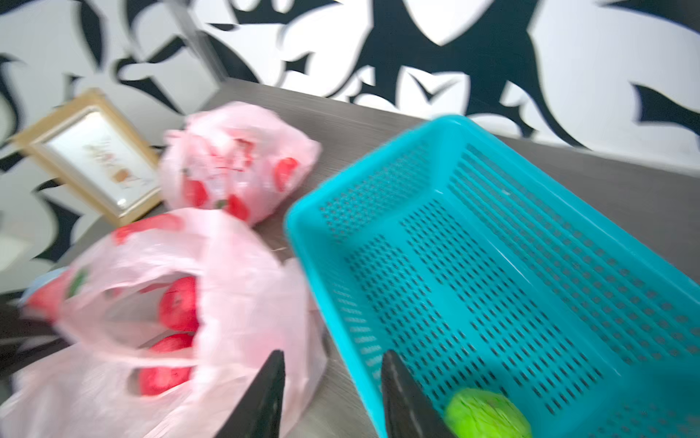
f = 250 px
**Relative to where the hand is now, is the green apple at (487, 415) left or right? Answer in a sentence.**
I'm going with right.

**Relative to where the hand is now, is the teal basket at (492, 265) left or right? Answer in a sentence.**
I'm going with right.

**Tell me whether the jaws would still fall short of the green apple at (487, 415) once pushed 5 in along their axis. True or false?**
False.

**How far does the camera sit from the teal basket at (492, 265)? No need to be exact. Tell me briefly.**
12 in or so.

**Along the hand's up/down axis, how far is the green apple at (487, 415) from the gripper's pointing line? No need to be exact. Tell me briefly.**
Around 6 in down, I think.

